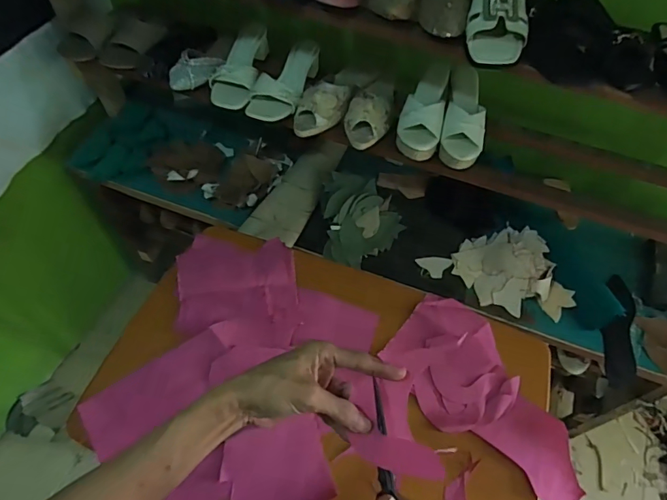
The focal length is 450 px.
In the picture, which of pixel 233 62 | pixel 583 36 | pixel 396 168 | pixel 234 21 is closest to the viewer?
pixel 583 36

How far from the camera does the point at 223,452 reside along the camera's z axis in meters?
0.69

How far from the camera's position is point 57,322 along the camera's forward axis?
1418 millimetres

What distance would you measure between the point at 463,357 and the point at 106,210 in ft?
3.57

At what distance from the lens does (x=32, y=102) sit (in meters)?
1.10

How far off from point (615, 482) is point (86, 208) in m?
1.78

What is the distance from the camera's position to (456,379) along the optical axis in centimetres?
77.8

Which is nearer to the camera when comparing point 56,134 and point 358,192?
point 358,192

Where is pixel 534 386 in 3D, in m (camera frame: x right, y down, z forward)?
(0.369, 0.250, 0.808)

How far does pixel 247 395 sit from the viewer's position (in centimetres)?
39.7

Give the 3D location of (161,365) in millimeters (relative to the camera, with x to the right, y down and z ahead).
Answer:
(-293, 199, 774)

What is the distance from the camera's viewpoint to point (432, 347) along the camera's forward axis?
80.8 centimetres

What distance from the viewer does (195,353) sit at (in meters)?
0.78

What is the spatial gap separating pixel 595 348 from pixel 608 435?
26.95 inches

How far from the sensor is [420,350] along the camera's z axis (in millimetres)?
807

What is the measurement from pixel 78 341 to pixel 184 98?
33.74 inches

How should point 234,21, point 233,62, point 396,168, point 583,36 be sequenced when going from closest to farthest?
point 583,36 < point 233,62 < point 234,21 < point 396,168

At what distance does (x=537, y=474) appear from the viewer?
70.1 cm

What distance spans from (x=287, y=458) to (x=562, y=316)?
67.4 cm

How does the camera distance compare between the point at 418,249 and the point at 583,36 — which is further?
the point at 418,249

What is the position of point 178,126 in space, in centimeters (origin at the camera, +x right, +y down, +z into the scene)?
(-42.7, -33.8, 129.5)

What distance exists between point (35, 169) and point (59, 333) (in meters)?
0.54

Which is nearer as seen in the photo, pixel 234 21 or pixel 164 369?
pixel 164 369
